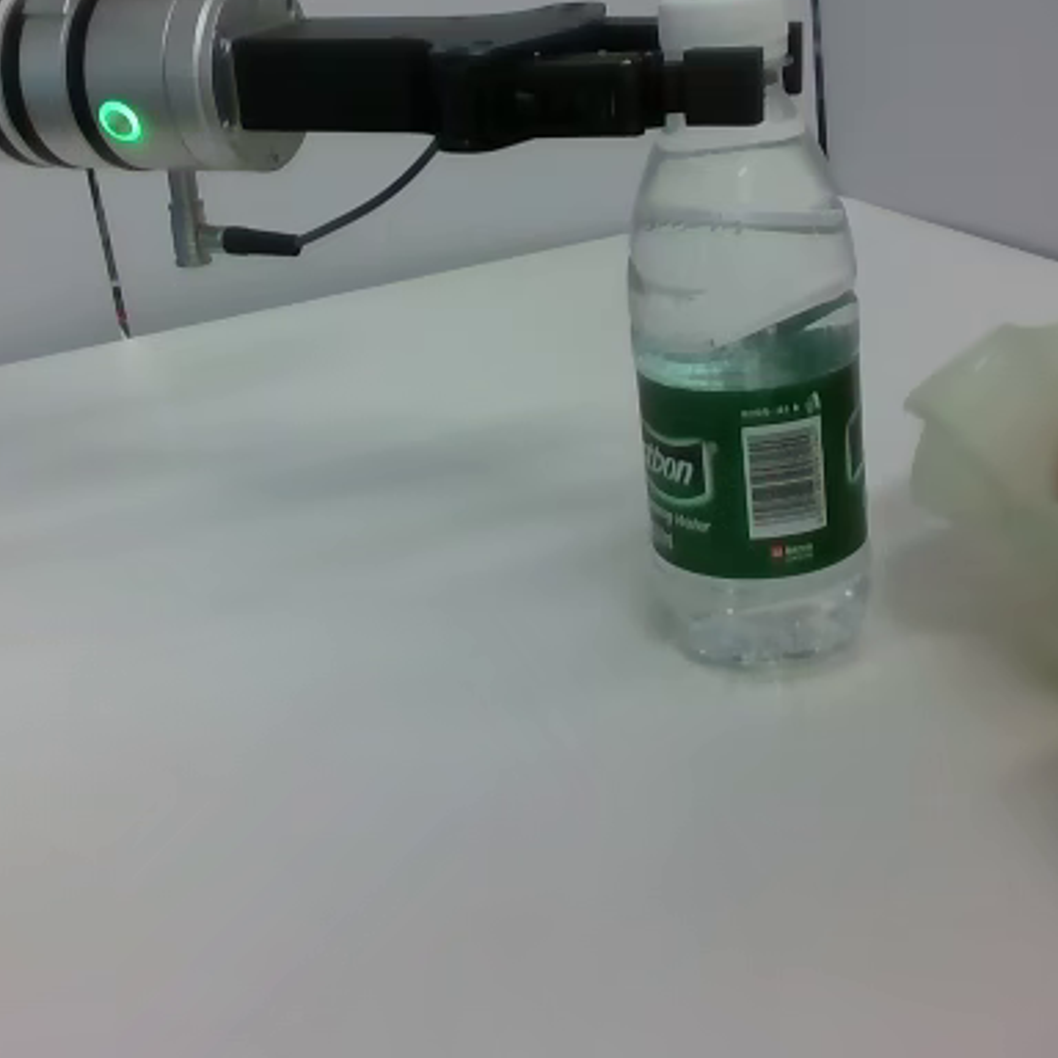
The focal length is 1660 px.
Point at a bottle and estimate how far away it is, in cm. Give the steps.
Position in the image: (739, 271)
Endpoints: (635, 331), (858, 321)
Span in pixels = √((858 - 635)² + (331 - 321)²) = 223 px
Actual span ≈ 5.8 cm
Distance from the camera = focal length × actual span / span in pixels = 1660 × 5.8 / 223 = 43.2 cm
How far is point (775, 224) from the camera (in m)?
0.419
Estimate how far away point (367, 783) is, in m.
0.431
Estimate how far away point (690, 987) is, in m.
0.343
